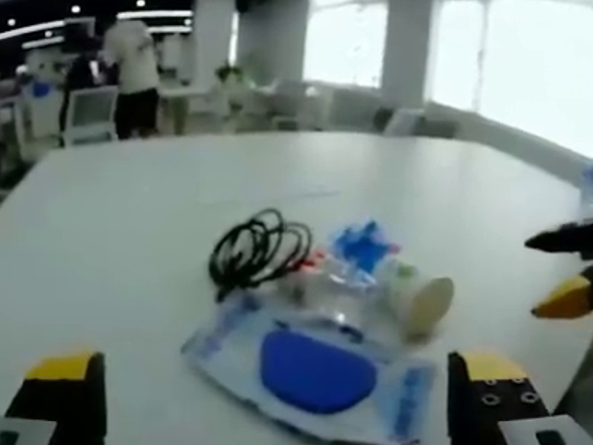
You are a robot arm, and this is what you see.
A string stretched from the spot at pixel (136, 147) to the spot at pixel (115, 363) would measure 32.1 in.
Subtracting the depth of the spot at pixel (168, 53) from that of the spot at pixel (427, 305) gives -181.3 in.
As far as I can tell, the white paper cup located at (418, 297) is 11.3 in from the camera.
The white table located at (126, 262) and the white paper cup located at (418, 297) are 13.9 in apart.
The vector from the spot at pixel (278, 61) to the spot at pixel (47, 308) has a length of 217.5 in.
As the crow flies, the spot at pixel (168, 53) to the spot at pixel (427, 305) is 241.4 in.
